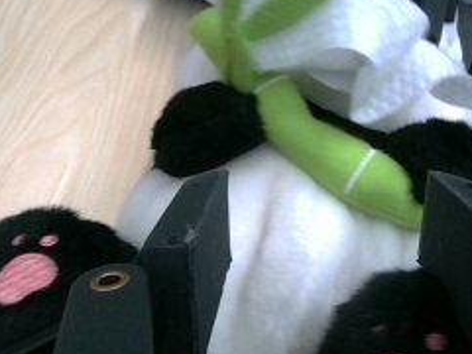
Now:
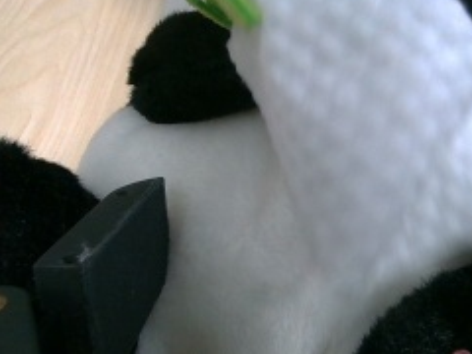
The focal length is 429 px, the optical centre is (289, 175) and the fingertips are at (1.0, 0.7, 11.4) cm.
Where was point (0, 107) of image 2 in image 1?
[38, 158]
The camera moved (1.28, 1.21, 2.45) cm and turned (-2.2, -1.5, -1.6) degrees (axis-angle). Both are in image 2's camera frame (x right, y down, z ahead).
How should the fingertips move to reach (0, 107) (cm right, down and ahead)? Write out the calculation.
In image 1: (38, 158)
Lens distortion: small
Without the rotation = (38, 158) rotated by (2.2, 1.5, 1.6) degrees = (53, 135)
Shift in x = 53 - 0 = 53 px
Pixels from centre = 53 - 289 = -236 px
Depth = (focal length * move right - pixels from centre * move ahead) / shift = (429 * 1.28 - (-236) * 2.45) / 53 = (549.12 - (-578.2)) / 53 = 1127.32 / 53 = 21.3 cm
Right of the camera: about -14.5 cm
Down from the camera: about -3.4 cm
Offset = (right, down, depth) - fingertips = (-14.5, -3.4, 21.3) - (1.0, 0.7, 11.4) = (-15.5, -4.1, 9.9) cm
Would the fingertips close on that exact spot? no
